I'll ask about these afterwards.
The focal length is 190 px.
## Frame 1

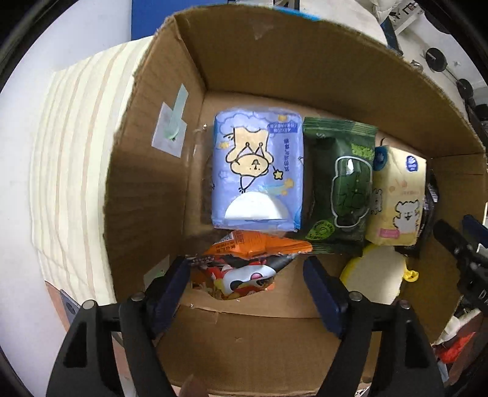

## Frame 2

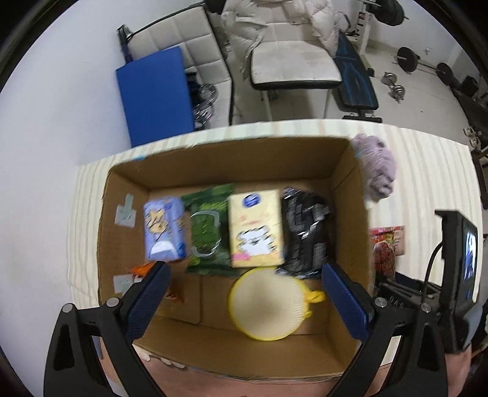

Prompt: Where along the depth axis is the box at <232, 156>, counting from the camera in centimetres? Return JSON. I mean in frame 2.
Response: {"result_cm": 21.6}

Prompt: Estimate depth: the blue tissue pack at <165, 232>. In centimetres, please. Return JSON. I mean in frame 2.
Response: {"result_cm": 25.8}

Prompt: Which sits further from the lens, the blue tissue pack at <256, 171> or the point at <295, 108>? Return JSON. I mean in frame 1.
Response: {"result": "point at <295, 108>"}

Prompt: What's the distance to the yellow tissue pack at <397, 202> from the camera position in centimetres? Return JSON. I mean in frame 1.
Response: {"result_cm": 12.5}

